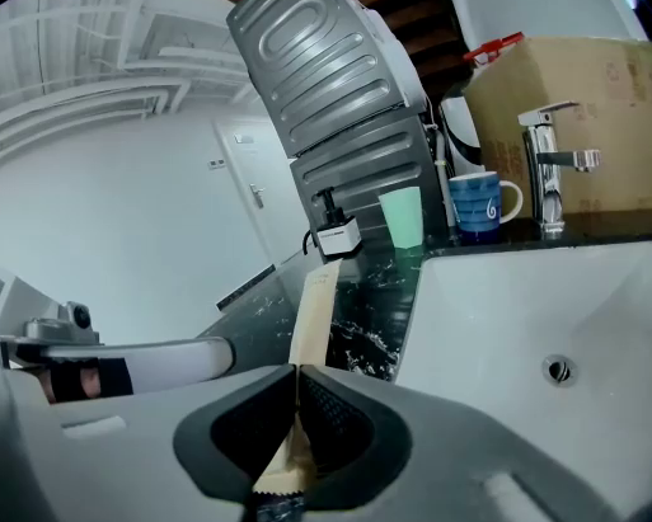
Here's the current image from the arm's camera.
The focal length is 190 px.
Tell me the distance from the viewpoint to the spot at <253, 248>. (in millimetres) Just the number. 2126
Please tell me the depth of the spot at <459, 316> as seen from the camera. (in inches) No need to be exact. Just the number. 6
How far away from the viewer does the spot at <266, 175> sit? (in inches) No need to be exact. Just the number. 94
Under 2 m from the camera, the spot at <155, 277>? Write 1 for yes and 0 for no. 1
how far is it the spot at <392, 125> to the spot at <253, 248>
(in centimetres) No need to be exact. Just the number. 195
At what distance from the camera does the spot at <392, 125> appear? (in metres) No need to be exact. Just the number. 0.50
